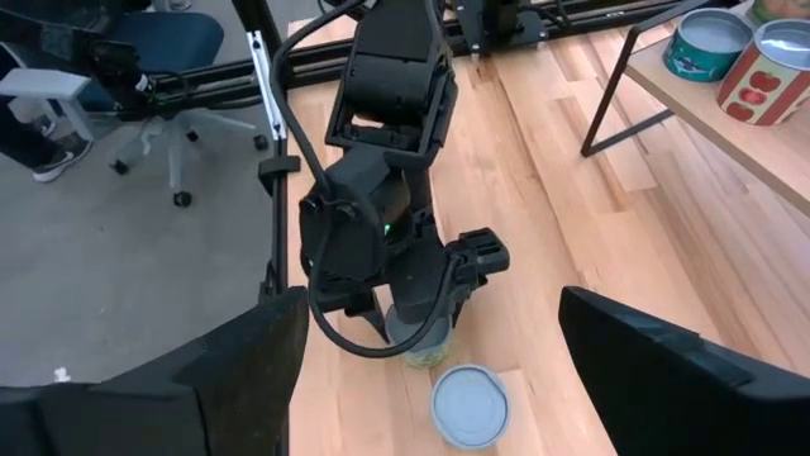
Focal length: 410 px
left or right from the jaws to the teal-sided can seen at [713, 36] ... right
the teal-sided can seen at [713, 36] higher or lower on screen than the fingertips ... higher
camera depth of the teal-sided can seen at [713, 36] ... 38 cm
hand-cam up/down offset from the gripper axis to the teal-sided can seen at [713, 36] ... up 9 cm
